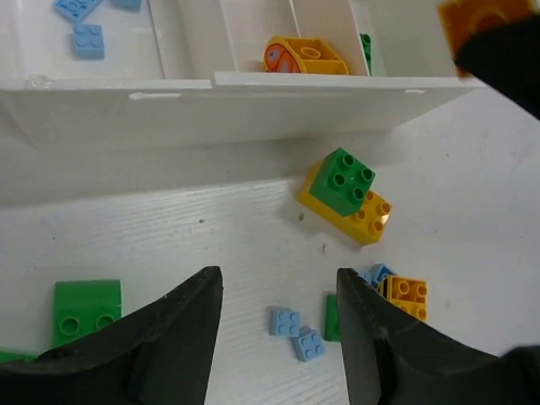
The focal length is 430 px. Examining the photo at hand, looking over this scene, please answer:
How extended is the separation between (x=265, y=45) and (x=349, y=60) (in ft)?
0.237

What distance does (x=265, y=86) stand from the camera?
20.0 centimetres

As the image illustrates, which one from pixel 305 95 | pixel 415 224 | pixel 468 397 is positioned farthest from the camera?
pixel 415 224

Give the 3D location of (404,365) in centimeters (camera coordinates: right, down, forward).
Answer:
(2.0, 2.5, 6.2)

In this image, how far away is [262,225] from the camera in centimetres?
28.5

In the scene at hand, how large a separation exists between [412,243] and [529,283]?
14.0cm

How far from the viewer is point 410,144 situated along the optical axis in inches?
13.93

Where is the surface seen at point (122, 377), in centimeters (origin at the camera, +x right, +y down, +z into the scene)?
(-2.3, 2.8, 6.7)

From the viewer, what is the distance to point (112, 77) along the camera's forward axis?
0.269 metres

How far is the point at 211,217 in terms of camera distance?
0.272m

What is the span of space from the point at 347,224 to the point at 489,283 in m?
0.159

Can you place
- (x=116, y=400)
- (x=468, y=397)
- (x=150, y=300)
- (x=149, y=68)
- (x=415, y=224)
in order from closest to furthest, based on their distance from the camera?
1. (x=468, y=397)
2. (x=116, y=400)
3. (x=150, y=300)
4. (x=149, y=68)
5. (x=415, y=224)

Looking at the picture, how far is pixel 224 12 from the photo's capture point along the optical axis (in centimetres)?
23.0

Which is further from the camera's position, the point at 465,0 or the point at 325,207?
the point at 325,207

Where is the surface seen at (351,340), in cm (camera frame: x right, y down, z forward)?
(2.3, 3.8, 11.4)

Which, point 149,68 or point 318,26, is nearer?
point 149,68

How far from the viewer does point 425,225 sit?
13.34 inches

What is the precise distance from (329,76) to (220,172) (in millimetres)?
101

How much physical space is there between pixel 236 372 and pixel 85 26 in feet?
0.735

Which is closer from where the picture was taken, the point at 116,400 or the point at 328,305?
the point at 116,400

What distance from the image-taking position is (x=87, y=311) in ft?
0.706

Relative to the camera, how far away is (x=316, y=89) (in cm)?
21.6

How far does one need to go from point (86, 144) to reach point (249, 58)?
130mm
